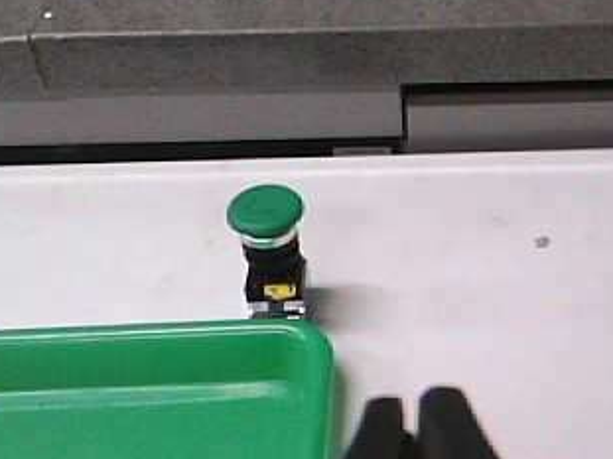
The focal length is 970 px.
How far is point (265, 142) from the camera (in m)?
0.651
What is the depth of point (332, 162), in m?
0.638
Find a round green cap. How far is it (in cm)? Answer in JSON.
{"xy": [263, 209], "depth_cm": 47.8}
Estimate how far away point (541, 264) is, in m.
0.550
